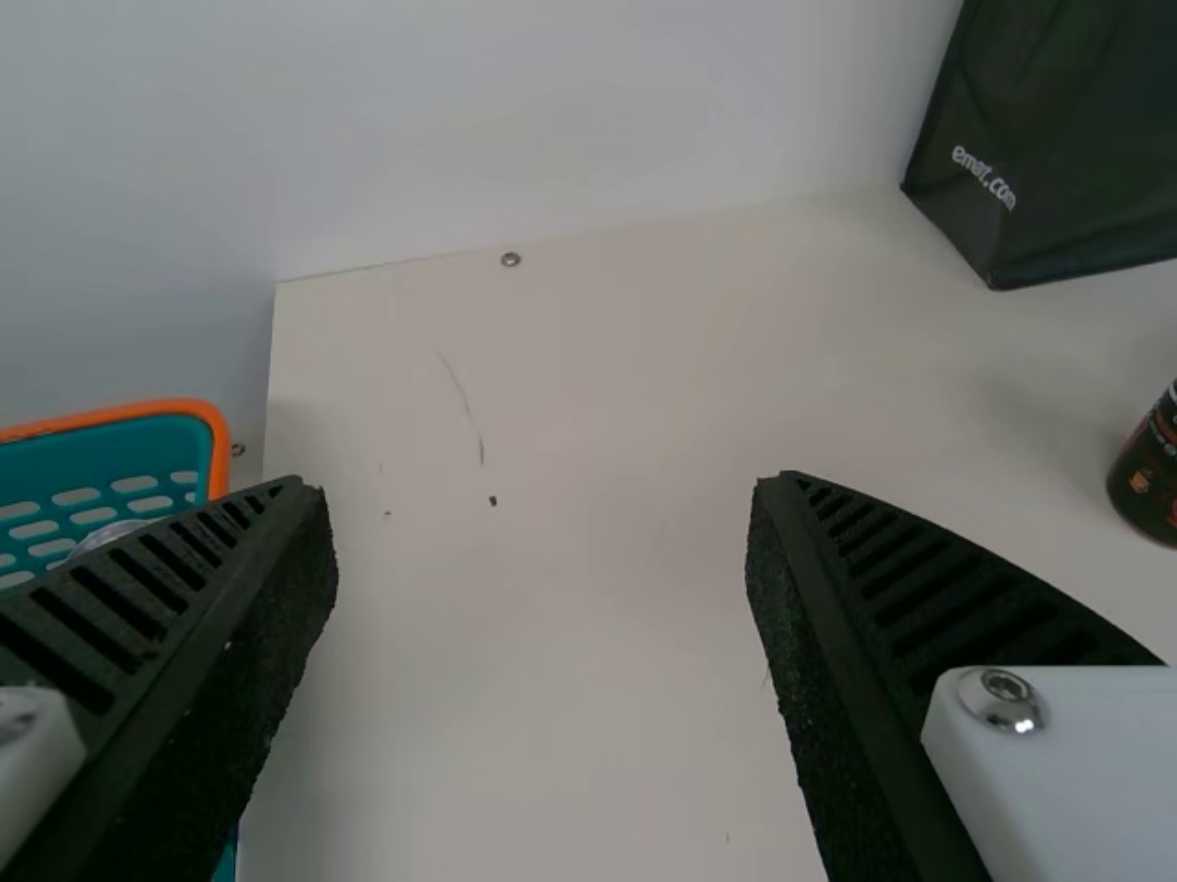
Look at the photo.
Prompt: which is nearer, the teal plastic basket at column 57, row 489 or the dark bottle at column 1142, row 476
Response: The dark bottle

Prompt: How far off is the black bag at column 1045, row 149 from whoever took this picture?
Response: 425 mm

